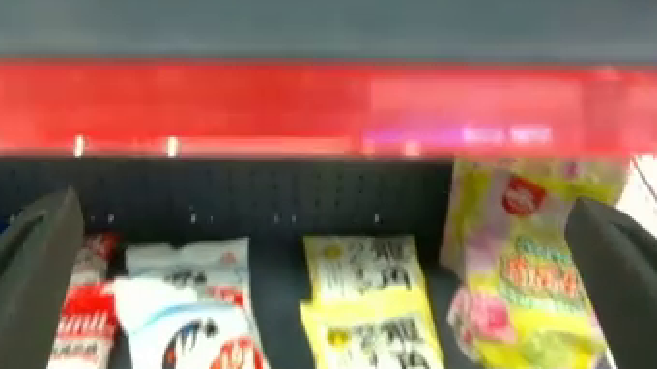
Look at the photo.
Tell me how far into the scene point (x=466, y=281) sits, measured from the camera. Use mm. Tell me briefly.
Maybe 609 mm.
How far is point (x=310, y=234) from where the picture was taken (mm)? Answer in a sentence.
It's 713 mm away.
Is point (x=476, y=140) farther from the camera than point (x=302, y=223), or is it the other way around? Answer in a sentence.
Point (x=302, y=223) sits farther back.
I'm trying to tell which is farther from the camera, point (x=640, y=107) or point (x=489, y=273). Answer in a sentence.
Point (x=489, y=273) is further away.
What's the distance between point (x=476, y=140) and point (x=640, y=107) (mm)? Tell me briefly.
Roughly 74 mm in a straight line.
